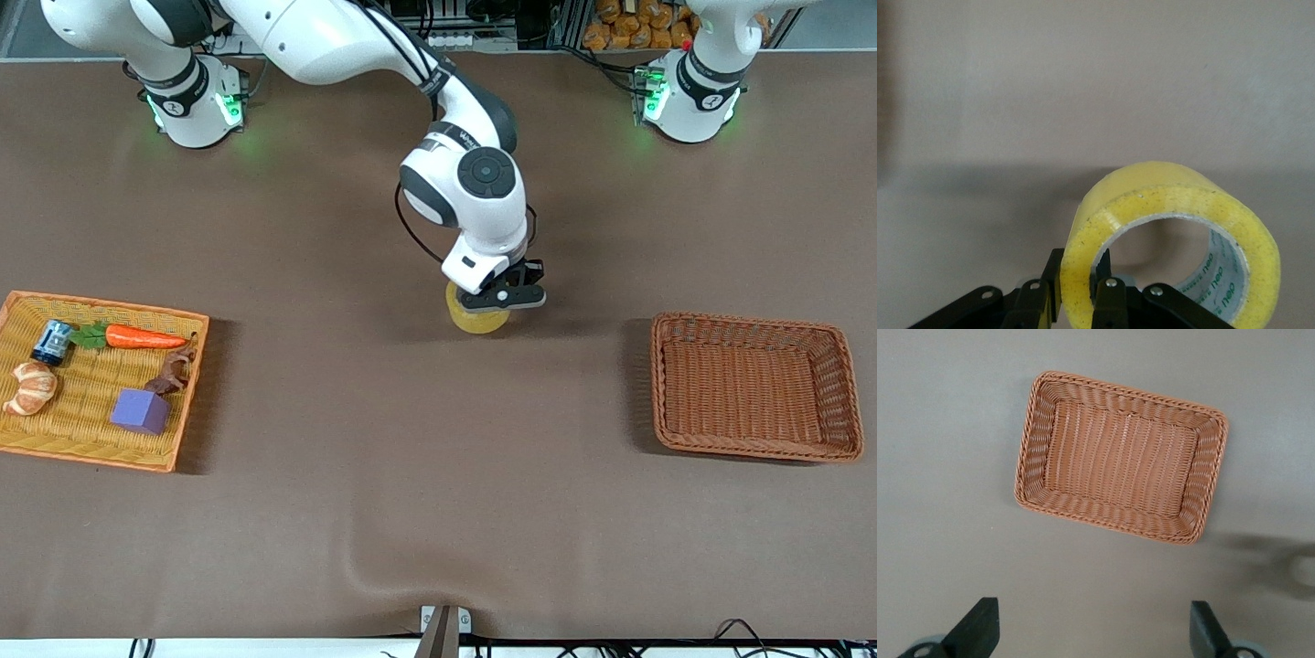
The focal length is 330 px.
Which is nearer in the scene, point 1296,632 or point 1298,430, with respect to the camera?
point 1298,430

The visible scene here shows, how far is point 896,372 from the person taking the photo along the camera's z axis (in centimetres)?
63.6

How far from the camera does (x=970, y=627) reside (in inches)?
4.90

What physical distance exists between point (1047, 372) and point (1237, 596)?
56.1 cm

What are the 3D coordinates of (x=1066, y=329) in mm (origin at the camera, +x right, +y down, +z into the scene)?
(-54, -299, 599)

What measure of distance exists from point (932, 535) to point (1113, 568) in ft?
1.22

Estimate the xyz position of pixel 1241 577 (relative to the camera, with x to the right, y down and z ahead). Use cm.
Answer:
(29.3, 17.0, 63.5)

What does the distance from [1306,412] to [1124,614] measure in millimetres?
528

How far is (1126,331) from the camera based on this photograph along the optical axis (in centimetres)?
59.0

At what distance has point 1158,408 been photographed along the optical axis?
560 mm

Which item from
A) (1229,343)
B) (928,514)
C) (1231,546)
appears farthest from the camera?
(928,514)

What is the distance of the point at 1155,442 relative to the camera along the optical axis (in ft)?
1.99

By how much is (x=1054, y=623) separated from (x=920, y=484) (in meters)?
0.39

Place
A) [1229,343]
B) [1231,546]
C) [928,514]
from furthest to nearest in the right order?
[928,514], [1231,546], [1229,343]

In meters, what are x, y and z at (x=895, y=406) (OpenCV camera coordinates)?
(-0.386, -0.167, 0.646)

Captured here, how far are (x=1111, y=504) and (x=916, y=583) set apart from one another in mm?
439

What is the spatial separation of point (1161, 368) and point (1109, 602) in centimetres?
47.0

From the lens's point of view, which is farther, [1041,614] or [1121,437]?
[1041,614]

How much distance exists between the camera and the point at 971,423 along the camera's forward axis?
0.64 meters

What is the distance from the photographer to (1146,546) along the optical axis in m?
0.64

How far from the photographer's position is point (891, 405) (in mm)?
646

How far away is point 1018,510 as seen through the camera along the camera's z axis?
2.144 ft
